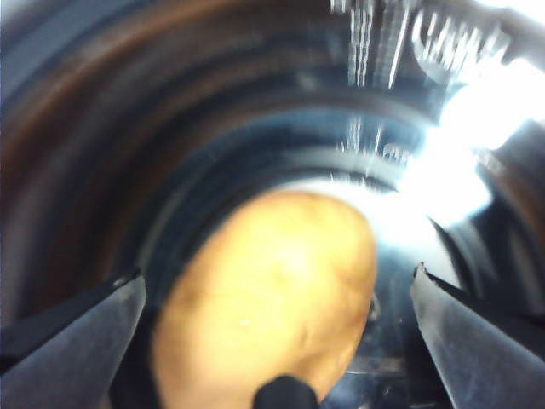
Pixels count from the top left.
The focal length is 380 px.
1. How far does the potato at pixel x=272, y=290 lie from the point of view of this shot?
10cm.
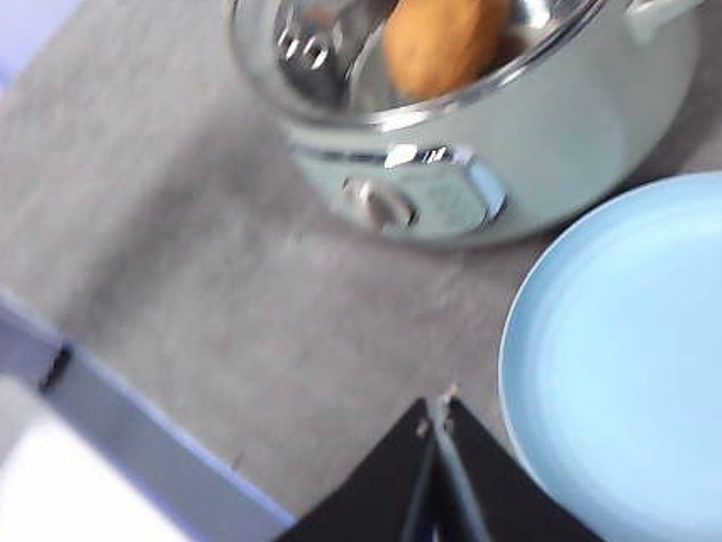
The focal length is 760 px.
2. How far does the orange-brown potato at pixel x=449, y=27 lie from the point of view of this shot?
42cm.
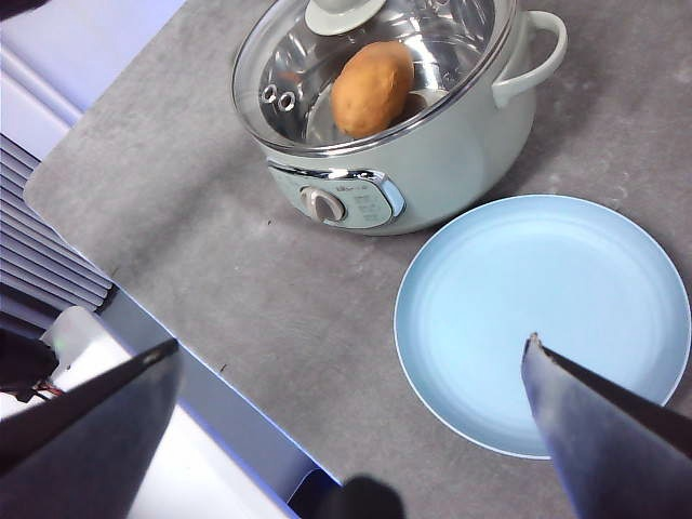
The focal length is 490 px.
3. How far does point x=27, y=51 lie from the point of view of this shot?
121cm.
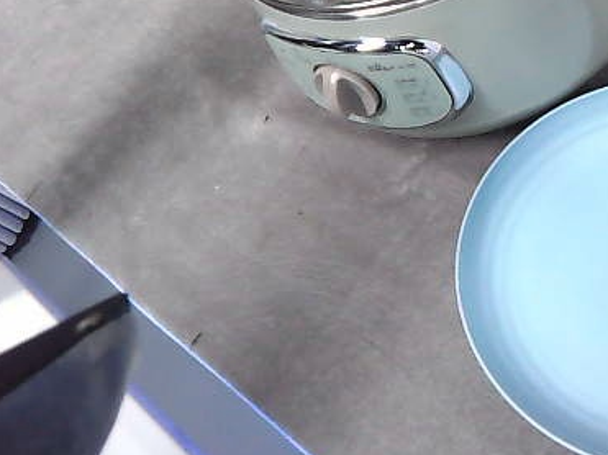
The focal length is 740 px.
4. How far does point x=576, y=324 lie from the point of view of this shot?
36cm.
